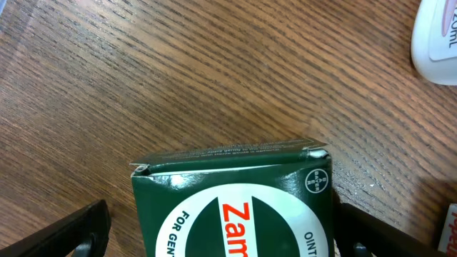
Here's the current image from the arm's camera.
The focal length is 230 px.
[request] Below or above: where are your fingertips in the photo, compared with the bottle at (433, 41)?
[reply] below
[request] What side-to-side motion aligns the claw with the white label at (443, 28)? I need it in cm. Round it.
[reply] right 7
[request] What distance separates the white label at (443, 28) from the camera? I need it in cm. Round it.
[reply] 7
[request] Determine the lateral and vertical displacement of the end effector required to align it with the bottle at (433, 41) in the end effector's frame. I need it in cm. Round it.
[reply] right 7; up 7
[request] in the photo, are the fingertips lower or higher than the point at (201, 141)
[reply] lower
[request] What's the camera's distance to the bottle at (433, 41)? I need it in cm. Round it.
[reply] 7
